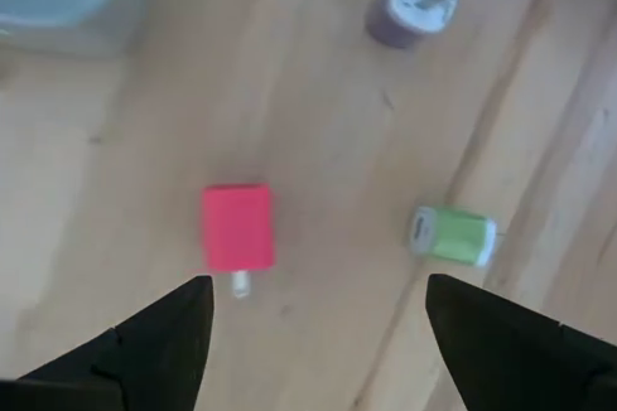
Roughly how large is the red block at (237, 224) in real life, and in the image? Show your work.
True span: about 4.0 cm
Endpoints: (236, 186), (239, 270)
Apparent span = sqrt((239 - 236)^2 + (270 - 186)^2) = 84 px
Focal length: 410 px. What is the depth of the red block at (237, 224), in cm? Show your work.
Depth = focal length * true span / apparent span = 410 * 4.0 / 84 = 19.5 cm
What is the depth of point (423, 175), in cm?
23.7
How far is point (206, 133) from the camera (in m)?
0.213
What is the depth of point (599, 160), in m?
0.254
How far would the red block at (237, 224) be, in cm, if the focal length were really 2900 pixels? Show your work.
Depth = focal length * true span / apparent span = 2900 * 4.0 / 84 = 138.1 cm
